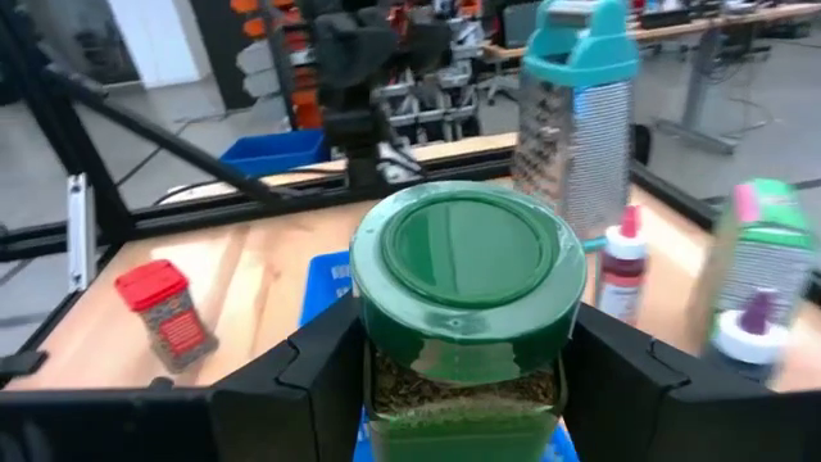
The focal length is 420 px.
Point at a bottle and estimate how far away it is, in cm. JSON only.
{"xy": [622, 261], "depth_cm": 30.6}
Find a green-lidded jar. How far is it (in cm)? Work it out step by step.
Position in the image: (468, 267)
Opposite edges: (355, 282), (584, 282)
Size in the image = 584 − 355 = 229 px
True size ≈ 4.0 cm
Distance = focal length × true size ÷ size in the image = 420 × 4.0 ÷ 229 = 7.3 cm
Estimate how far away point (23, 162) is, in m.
3.549
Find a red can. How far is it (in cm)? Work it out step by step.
Position in the image: (152, 288)
Opposite edges: (140, 265), (197, 359)
Size in the image = √((197 − 140)² + (359 − 265)²) = 110 px
True size ≈ 9.7 cm
Distance = focal length × true size ÷ size in the image = 420 × 9.7 ÷ 110 = 37.0 cm
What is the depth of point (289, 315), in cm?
42.1
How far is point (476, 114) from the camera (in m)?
2.235
